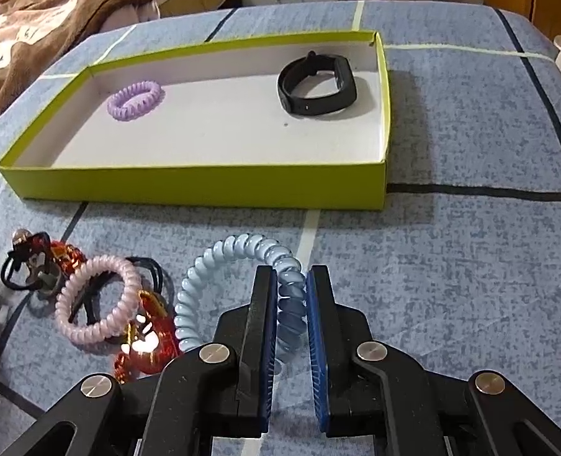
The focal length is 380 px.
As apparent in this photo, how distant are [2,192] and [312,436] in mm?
303

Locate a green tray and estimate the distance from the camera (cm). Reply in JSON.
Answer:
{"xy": [198, 185], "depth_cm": 19.8}

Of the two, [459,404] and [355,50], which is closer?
[459,404]

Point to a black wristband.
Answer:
(317, 86)

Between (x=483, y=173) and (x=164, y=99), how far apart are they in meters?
0.25

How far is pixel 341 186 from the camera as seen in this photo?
180 millimetres

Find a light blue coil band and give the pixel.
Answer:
(229, 269)

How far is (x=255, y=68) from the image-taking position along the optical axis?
0.957ft

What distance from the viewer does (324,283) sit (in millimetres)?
111

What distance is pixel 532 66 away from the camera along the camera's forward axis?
24.5cm

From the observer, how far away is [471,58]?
26.3 centimetres

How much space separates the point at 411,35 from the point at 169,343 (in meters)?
0.31

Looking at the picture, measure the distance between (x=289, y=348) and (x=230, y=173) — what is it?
0.318 ft

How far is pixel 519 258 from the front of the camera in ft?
0.51

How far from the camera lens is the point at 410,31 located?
0.30 meters

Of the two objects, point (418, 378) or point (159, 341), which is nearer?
point (418, 378)

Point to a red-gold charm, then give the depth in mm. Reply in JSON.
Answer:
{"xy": [145, 337], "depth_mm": 163}

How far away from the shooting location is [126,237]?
0.21 metres

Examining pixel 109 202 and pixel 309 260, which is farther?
pixel 109 202

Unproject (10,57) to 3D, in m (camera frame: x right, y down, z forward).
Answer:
(-0.695, -0.407, 0.722)

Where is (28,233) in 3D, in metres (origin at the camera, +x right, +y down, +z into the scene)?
(-0.160, 0.008, 0.206)

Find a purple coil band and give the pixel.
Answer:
[134, 98]

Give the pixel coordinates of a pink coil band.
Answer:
(98, 297)
